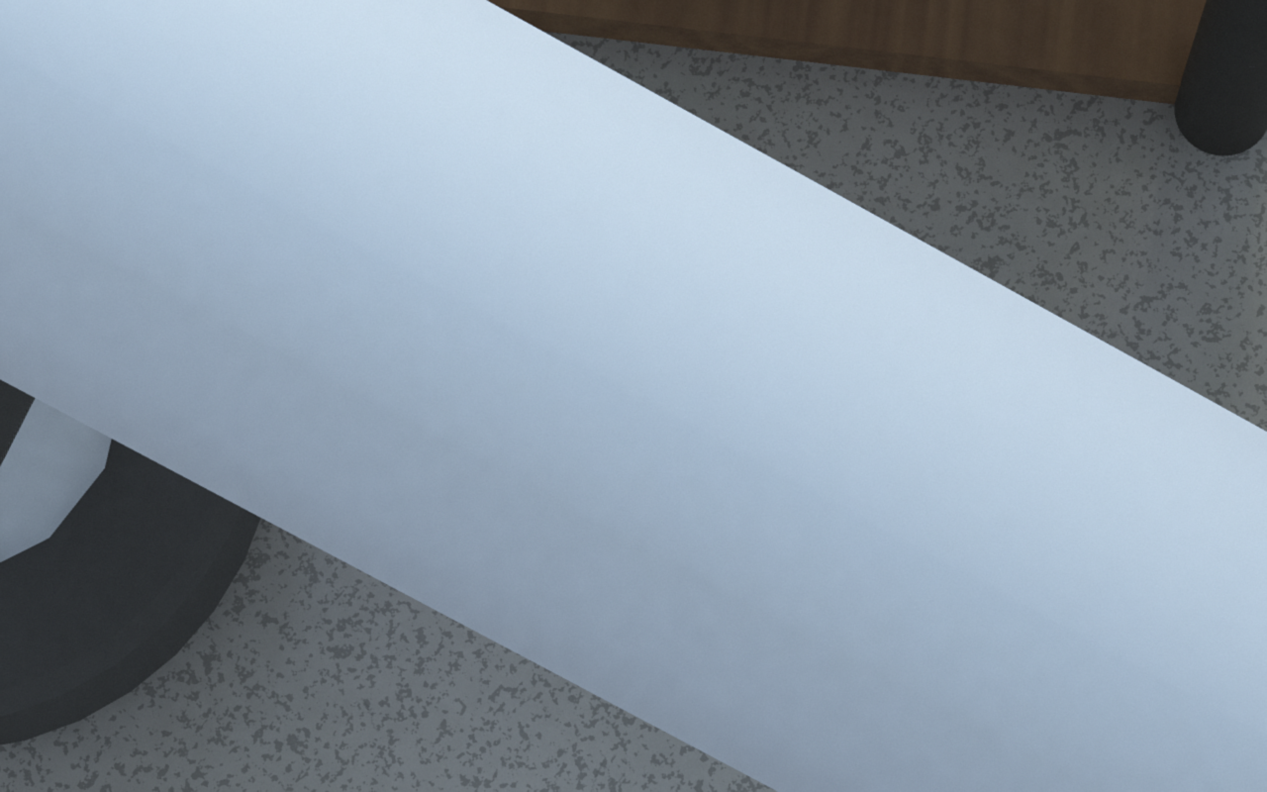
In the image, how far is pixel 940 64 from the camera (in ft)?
3.180

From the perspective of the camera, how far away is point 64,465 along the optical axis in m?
0.895

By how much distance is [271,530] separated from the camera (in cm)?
95.3

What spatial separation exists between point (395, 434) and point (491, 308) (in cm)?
2.2

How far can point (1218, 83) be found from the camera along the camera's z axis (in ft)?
3.057

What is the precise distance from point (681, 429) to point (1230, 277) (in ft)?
1.216

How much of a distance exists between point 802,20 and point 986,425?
1.155 ft

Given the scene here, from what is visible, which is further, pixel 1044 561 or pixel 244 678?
pixel 244 678

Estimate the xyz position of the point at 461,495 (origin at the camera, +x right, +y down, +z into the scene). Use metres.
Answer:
(-0.023, 0.013, 0.619)

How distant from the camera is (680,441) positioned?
0.615m

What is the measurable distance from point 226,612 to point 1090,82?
0.212m

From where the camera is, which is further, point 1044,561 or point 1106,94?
point 1106,94

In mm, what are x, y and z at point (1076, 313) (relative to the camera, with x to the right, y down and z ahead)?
(93, -17, 963)

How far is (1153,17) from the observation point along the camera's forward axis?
967 millimetres

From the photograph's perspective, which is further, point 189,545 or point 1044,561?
point 189,545

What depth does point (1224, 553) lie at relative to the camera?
632mm

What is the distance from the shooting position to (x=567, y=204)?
24.24 inches

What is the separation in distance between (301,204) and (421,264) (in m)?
0.018

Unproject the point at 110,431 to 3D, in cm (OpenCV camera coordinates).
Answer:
(-7.2, 0.5, 63.3)

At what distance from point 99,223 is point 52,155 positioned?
11 mm

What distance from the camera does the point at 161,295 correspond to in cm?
60.9
